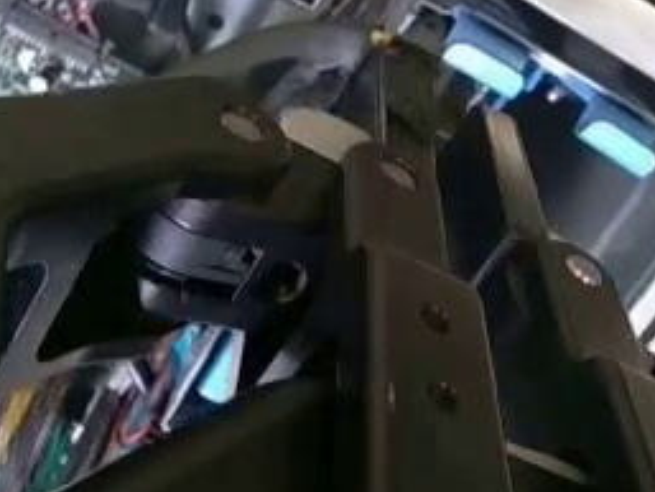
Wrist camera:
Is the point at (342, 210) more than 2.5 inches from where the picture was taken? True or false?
True.
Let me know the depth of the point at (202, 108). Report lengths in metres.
0.114 metres.
